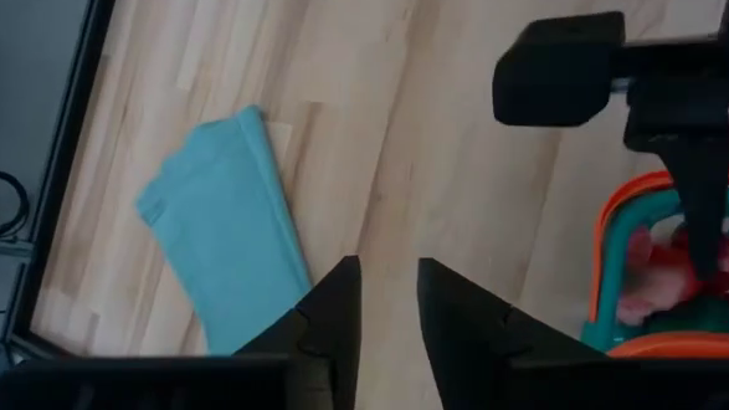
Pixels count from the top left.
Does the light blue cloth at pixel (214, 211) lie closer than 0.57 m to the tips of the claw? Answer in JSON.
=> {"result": true}
